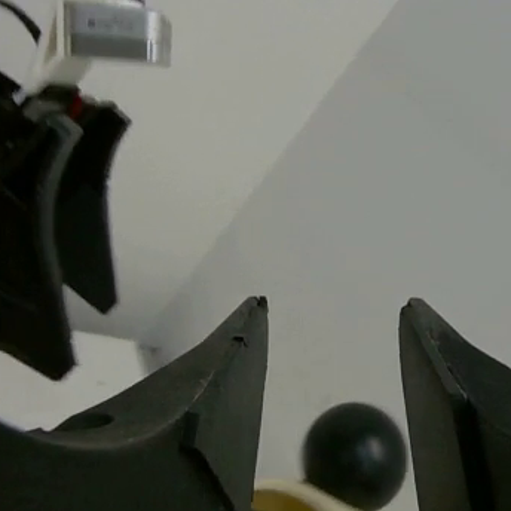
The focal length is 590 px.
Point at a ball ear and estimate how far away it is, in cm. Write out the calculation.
Position in the image: (352, 456)
Endpoints: (310, 429), (404, 476)
Size in pixels = sqrt((404 - 310)^2 + (476 - 429)^2) = 105 px
Physical size ≈ 6.8 cm
Depth = focal length * physical size / size in pixels = 590 * 6.8 / 105 = 38.2 cm
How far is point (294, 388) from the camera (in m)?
0.773
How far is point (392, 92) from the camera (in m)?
0.831
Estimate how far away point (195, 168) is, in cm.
89.5
